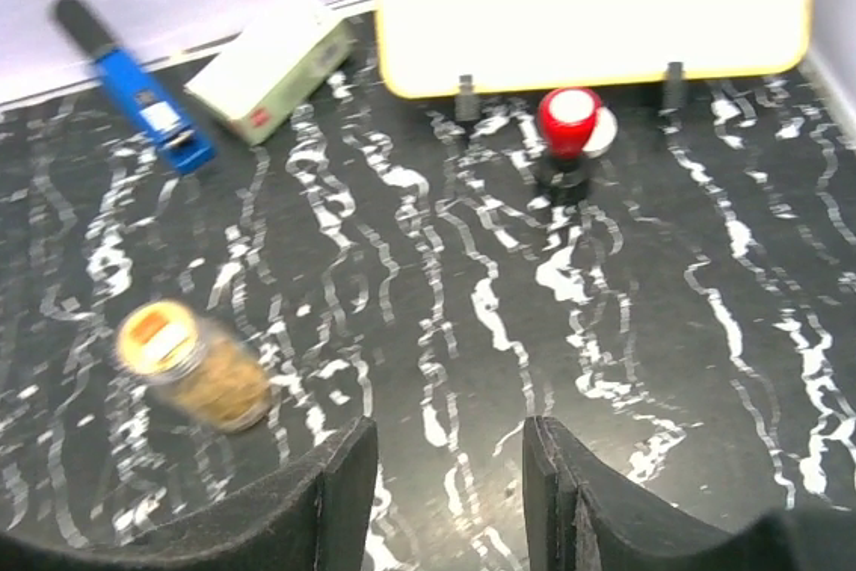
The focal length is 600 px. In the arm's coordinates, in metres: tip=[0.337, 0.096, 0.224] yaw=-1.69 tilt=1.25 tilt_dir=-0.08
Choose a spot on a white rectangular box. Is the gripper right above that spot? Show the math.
White rectangular box: pixel (280, 59)
Spot straight below the gripper: (495, 521)
Offset right in the picture ≈ -0.150 m
Offset up in the picture ≈ 0.324 m
Picture right, in the arm's axes = (cos(yaw), sin(yaw)) = (cos(-1.69), sin(-1.69)) = (-0.119, -0.993)
Picture up, in the arm's axes = (-sin(yaw), cos(yaw)) = (0.993, -0.119)
Move = offset right × picture right + offset up × picture up = -0.150 × (-0.119, -0.993) + 0.324 × (0.993, -0.119) = (0.340, 0.110) m
Target = tip + move = (0.337, 0.096) + (0.340, 0.110) = (0.677, 0.206) m
Length of the move = √(0.340² + 0.110²) = 0.357 m
Lined up (within 0.02 m)? 0.357 ≥ 0.02, so no
